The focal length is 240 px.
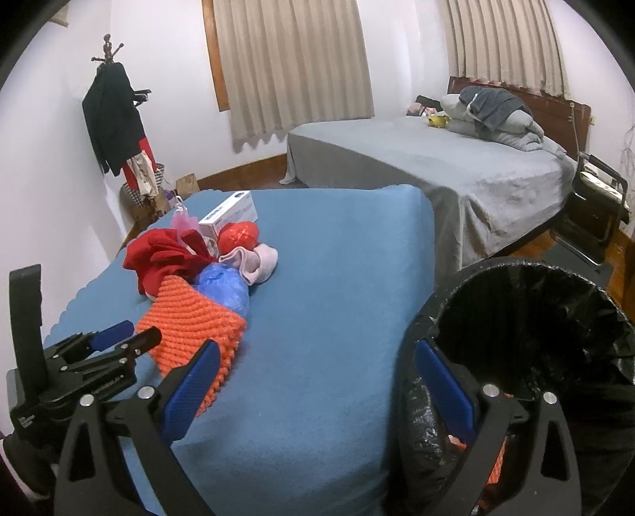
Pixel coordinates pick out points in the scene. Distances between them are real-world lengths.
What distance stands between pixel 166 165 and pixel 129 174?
89.9 cm

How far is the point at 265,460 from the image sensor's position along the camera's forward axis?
5.17 inches

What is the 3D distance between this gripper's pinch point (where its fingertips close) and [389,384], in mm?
85

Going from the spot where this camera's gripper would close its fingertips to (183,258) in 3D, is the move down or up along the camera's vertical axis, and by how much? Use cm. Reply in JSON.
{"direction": "up", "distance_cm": 5.0}

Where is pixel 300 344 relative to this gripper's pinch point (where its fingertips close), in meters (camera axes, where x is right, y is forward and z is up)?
(-0.016, 0.082, -0.029)

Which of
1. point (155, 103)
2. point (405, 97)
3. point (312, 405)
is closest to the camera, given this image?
point (312, 405)

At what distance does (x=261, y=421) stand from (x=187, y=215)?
0.252m

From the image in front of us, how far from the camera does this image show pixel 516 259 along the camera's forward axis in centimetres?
22.8

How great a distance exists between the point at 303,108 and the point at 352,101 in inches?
22.38

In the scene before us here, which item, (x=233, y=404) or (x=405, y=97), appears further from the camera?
(x=405, y=97)

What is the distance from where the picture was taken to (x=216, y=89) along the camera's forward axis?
167.5cm

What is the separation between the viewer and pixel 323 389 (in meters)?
0.174

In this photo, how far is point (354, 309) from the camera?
23.4 cm

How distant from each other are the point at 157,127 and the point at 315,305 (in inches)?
98.94

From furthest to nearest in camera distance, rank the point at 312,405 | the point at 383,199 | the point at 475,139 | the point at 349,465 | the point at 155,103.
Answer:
1. the point at 155,103
2. the point at 475,139
3. the point at 383,199
4. the point at 312,405
5. the point at 349,465

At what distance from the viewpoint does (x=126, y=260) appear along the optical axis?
0.738 ft

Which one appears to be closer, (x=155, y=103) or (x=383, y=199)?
(x=383, y=199)

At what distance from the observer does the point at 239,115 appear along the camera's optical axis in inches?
74.79

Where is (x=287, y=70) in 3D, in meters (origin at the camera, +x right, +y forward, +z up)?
(-0.298, 1.760, 1.948)

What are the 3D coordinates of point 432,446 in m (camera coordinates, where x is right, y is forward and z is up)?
(0.070, 0.107, -0.107)

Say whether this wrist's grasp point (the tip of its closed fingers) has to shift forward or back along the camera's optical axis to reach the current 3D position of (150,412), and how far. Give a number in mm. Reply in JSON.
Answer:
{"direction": "back", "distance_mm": 76}

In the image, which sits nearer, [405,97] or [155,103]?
[155,103]

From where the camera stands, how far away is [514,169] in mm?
690

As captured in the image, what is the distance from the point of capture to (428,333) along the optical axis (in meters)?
0.177

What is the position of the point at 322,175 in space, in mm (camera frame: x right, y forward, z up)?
(31, 1446, 593)

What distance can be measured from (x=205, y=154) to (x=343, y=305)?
2.454m

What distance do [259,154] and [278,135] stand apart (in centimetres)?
28.1
